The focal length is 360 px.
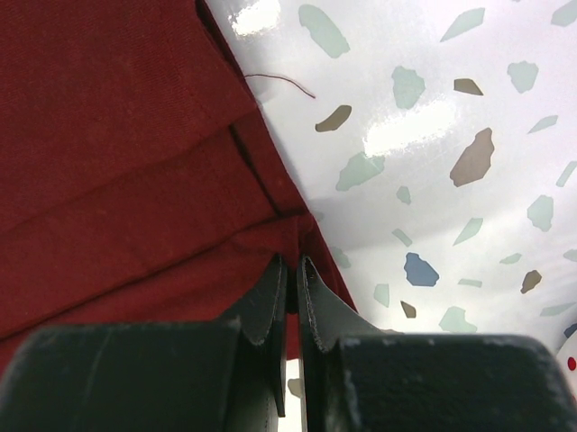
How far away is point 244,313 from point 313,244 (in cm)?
6.5

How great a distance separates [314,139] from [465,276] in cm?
9.2

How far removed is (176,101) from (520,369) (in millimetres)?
121

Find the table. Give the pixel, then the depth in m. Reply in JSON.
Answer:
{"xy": [433, 180], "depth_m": 0.134}

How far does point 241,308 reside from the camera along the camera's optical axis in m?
0.09

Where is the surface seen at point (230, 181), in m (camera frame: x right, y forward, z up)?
(-0.025, 0.136, 0.015)

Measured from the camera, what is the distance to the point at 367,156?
13.1 cm

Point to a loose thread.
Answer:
(290, 81)

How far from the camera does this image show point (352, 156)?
0.431ft

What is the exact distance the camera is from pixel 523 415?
29mm

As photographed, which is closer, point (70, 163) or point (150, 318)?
point (70, 163)

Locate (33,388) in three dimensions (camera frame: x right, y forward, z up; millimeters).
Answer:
(-23, 30, -15)

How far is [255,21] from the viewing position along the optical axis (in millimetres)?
110

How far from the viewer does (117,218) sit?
0.15 m

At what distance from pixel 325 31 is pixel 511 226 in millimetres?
104

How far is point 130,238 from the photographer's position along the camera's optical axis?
151 mm

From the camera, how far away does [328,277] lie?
0.15m

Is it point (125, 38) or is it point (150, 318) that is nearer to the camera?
point (125, 38)

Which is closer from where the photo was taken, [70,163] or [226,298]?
[70,163]
